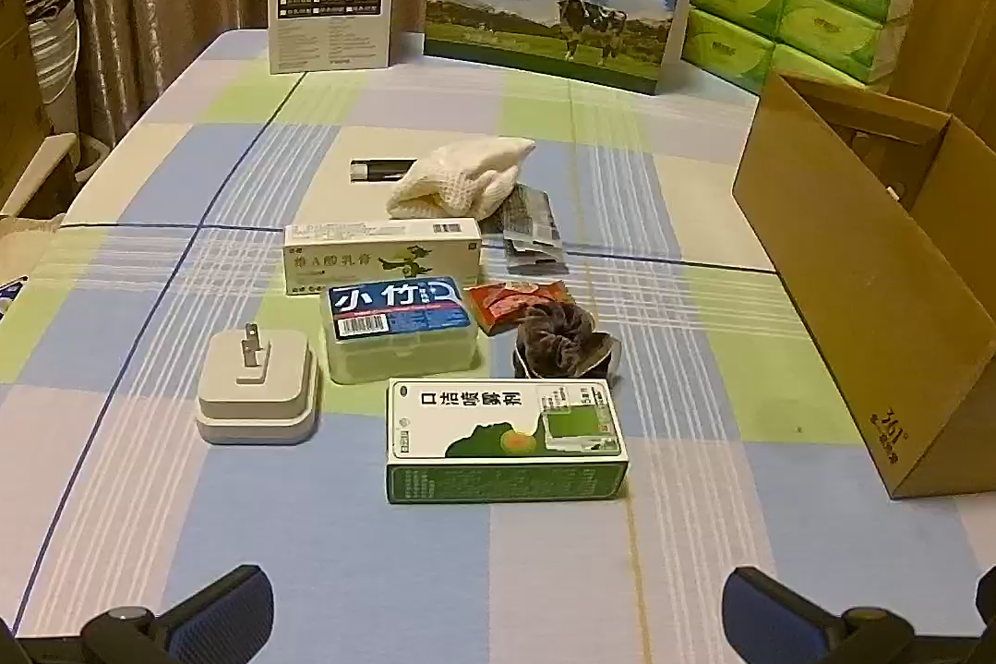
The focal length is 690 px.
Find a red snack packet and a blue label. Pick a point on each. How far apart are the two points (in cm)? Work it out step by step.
Red snack packet: pixel (499, 303), depth ~ 43.1 cm
Blue label: pixel (427, 303), depth ~ 39.5 cm
Gap across the image ~ 4.2 cm
Depth gap = 43.1 - 39.5 = 3.6 cm
Distance = sqrt(gap across the image**2 + depth gap**2) = sqrt(4.2**2 + 3.6**2) = 5.5 cm
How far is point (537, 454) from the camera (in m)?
0.328
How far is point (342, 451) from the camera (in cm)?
35.6
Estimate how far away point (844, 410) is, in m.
0.419
